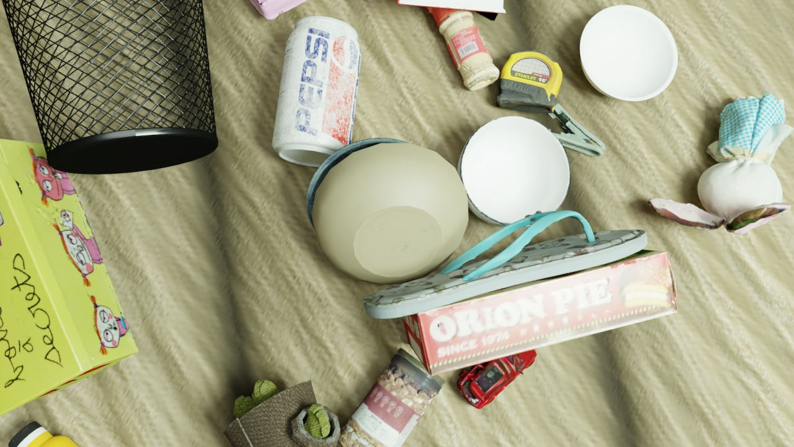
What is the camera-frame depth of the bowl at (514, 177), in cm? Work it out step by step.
Opposite edges: (458, 170), (569, 170)
Physical span across the view ≈ 11.6 cm
Apparent span = 569 - 458 = 111 px
Focal length ≈ 570 px
Distance from the camera = focal length × physical span / apparent span = 570 × 11.6 / 111 = 59.6 cm
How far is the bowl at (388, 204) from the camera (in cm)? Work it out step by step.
Opposite edges: (308, 212), (468, 212)
Physical span across the view ≈ 15.0 cm
Apparent span = 468 - 308 = 160 px
Distance from the camera = focal length × physical span / apparent span = 570 × 15.0 / 160 = 53.4 cm
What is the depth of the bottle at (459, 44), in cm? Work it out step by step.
Opposite edges: (444, 8), (482, 89)
Physical span across the view ≈ 9.8 cm
Apparent span = √((482 - 444)² + (89 - 8)²) = 89 px
Distance from the camera = focal length × physical span / apparent span = 570 × 9.8 / 89 = 62.8 cm
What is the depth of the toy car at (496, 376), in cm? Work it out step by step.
Opposite edges: (474, 406), (534, 350)
Physical span across the view ≈ 8.5 cm
Apparent span = √((534 - 474)² + (406 - 350)²) = 82 px
Distance from the camera = focal length × physical span / apparent span = 570 × 8.5 / 82 = 59.1 cm
